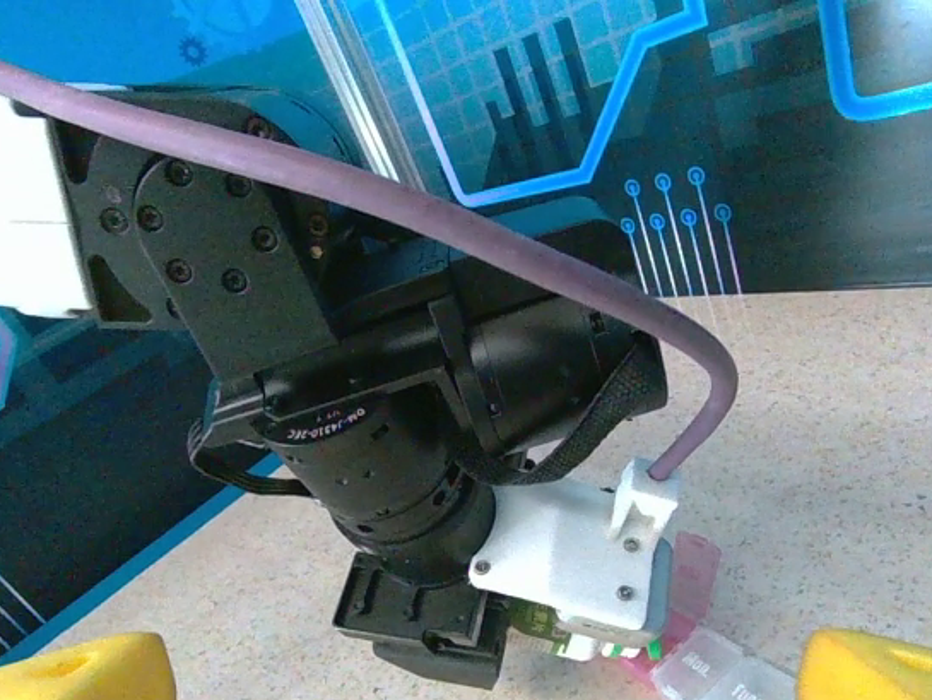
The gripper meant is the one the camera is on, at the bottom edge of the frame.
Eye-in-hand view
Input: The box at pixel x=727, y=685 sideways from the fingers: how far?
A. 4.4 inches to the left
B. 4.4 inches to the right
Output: B
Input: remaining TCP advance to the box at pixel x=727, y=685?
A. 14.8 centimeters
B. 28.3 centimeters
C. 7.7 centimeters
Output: A
